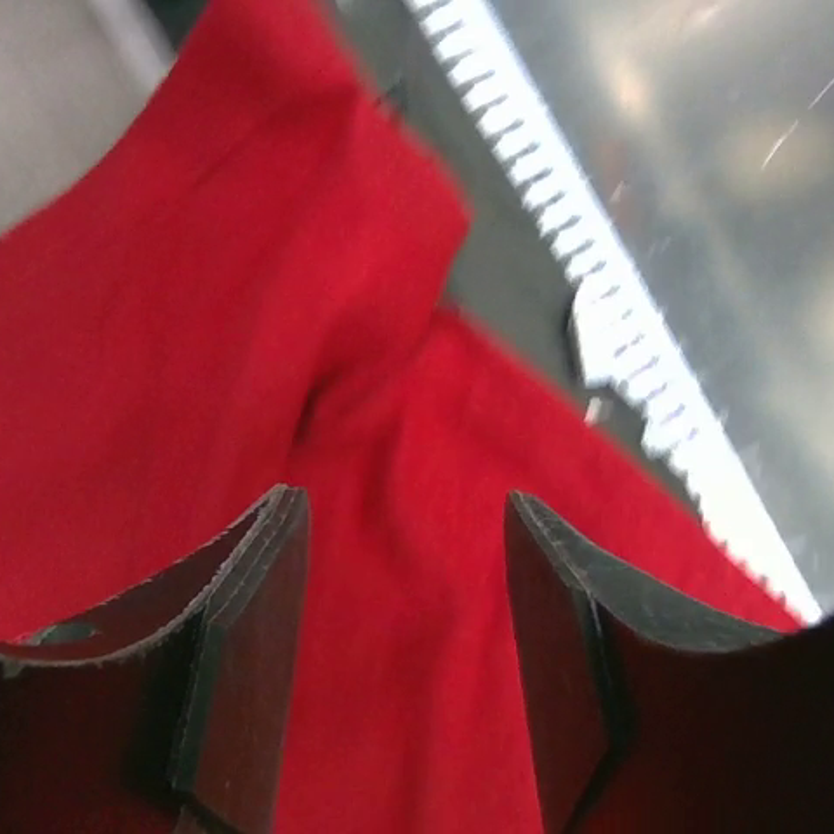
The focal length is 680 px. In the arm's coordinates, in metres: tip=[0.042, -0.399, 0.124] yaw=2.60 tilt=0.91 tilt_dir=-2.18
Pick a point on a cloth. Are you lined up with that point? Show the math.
Cloth: at (216, 325)
Spot straight below the gripper: (385, 479)
Offset right in the picture ≈ -0.061 m
Offset up in the picture ≈ 0.055 m
Picture right, in the arm's axes = (cos(yaw), sin(yaw)) = (cos(2.60), sin(2.60)) = (-0.857, 0.516)
Picture up, in the arm's axes = (-sin(yaw), cos(yaw)) = (-0.516, -0.857)
Move = offset right × picture right + offset up × picture up = -0.061 × (-0.857, 0.516) + 0.055 × (-0.516, -0.857) = (0.024, -0.079) m
Target = tip + move = (0.042, -0.399) + (0.024, -0.079) = (0.066, -0.478) m
Length of the move = √(0.024² + (-0.079)²) = 0.083 m
Lined up (within 0.02 m)? 0.083 ≥ 0.02, so no
